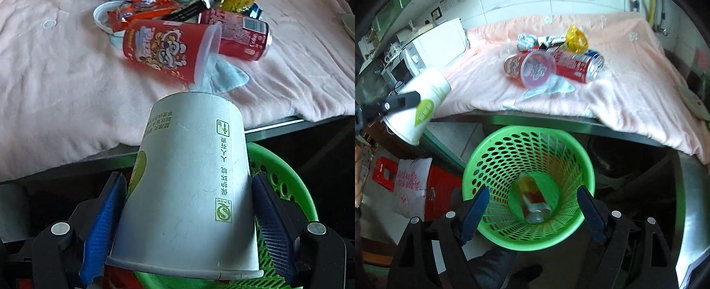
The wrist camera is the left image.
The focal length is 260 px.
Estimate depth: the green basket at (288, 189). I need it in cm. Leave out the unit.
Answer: 37.5
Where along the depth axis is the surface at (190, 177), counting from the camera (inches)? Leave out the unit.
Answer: 3.9
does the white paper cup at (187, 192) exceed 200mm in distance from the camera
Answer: Nope
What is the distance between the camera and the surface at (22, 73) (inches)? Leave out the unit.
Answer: 11.5
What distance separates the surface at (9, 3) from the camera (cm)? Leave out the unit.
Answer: 36.5
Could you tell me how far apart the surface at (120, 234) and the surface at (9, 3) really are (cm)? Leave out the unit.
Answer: 49.9
